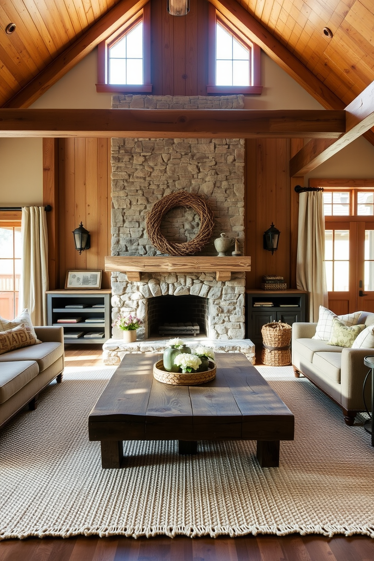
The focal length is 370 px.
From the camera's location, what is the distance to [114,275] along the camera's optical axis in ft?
16.6

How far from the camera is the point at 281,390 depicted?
3.70 meters

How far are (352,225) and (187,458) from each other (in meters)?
4.69

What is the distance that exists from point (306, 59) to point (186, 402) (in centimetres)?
495

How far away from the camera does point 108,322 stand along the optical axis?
5238 millimetres

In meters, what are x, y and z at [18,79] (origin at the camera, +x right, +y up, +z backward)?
(-2.27, 2.71, -4.96)

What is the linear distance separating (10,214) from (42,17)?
2627mm

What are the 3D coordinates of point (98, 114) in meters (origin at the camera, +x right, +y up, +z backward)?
(-0.87, 1.63, -3.62)

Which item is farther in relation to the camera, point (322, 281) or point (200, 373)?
point (322, 281)

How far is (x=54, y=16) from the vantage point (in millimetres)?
4508

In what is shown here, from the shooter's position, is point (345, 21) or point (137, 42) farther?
point (137, 42)

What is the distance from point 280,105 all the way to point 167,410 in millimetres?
4992

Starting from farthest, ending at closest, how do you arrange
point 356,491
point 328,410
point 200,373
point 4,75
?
point 4,75, point 328,410, point 200,373, point 356,491

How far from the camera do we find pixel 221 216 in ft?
16.6

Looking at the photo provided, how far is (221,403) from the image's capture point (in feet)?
7.43

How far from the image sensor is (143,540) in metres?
1.69

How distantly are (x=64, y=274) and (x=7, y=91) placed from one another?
262cm

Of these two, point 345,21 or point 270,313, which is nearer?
point 345,21

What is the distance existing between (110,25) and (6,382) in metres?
5.03

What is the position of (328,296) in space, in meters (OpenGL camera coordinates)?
(2.21, -0.26, -5.73)

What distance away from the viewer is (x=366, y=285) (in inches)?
228

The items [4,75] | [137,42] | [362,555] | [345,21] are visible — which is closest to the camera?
[362,555]

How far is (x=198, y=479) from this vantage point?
2129 mm
